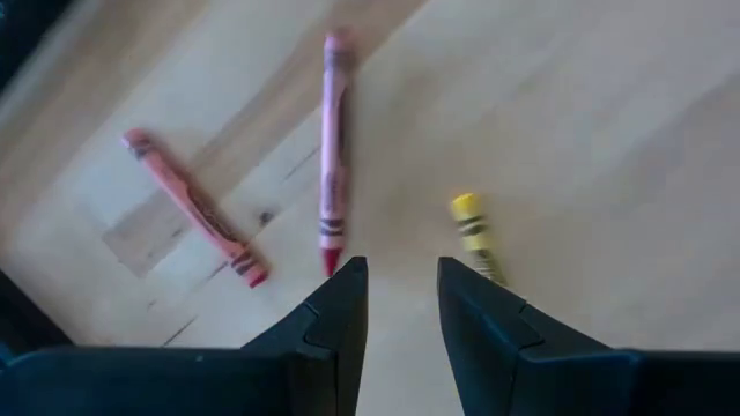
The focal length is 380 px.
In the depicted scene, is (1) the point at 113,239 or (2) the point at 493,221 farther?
(1) the point at 113,239

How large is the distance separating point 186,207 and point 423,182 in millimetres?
97

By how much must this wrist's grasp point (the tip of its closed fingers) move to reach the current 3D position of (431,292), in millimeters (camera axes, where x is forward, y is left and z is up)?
(40, -14, -14)

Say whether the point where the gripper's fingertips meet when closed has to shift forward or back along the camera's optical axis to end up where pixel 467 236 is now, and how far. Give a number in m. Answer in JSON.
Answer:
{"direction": "forward", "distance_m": 0.033}

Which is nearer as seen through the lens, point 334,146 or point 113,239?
point 334,146

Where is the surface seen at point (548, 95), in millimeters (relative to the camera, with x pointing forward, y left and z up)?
(131, -62, 41)

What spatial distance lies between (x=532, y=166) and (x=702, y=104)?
58mm

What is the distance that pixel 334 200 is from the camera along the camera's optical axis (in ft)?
0.480

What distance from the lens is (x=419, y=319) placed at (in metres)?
0.153

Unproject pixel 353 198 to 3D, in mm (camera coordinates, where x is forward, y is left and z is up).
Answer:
(147, 7, 5)

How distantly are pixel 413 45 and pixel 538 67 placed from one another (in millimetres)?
44

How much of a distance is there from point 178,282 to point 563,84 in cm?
17.2

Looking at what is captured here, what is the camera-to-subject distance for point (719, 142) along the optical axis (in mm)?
128

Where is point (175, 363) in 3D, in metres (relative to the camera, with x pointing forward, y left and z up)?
(0.033, 0.018, -0.014)

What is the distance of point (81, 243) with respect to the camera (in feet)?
0.540

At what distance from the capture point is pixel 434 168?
0.141 meters

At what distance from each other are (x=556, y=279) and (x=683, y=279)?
45 mm

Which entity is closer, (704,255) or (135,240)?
(704,255)

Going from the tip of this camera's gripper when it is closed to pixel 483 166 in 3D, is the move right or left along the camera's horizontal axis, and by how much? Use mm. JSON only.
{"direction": "right", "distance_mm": 31}

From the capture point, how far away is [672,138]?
0.424 ft

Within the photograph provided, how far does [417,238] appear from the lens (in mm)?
147

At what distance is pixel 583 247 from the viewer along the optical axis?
0.140m

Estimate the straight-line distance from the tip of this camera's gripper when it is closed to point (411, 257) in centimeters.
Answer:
3.9

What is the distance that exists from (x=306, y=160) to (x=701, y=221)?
14.6cm

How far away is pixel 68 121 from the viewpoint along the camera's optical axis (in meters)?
0.154
